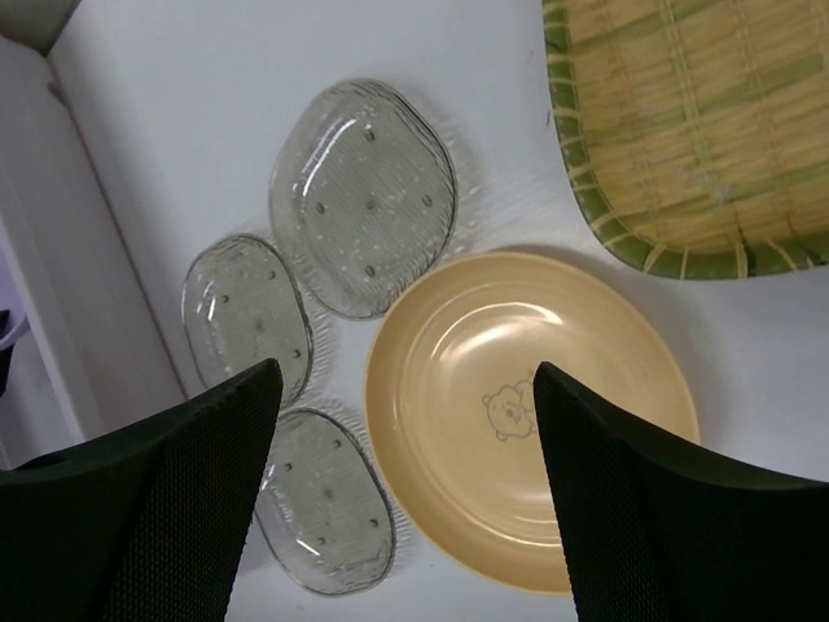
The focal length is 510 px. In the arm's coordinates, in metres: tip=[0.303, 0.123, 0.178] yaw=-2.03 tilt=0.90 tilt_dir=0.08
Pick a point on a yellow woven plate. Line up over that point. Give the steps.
Yellow woven plate: at (687, 130)
Where the gripper would land: (569, 311)
Gap right in the image ≈ 0.051 m
Gap up in the image ≈ 0.090 m
Image right, in the arm's axes = (cos(yaw), sin(yaw)) = (cos(-2.03), sin(-2.03)) = (-0.443, -0.896)
Image up, in the arm's axes = (-sin(yaw), cos(yaw)) = (0.896, -0.443)
Move = gap right × image right + gap up × image up = 0.051 × (-0.443, -0.896) + 0.090 × (0.896, -0.443) = (0.058, -0.086) m
New position = tip + move = (0.303, 0.123) + (0.058, -0.086) = (0.361, 0.037) m
Distance to move = √(0.058² + (-0.086)²) = 0.104 m
Lined up before moving (within 0.02 m)? 0.104 ≥ 0.02, so no
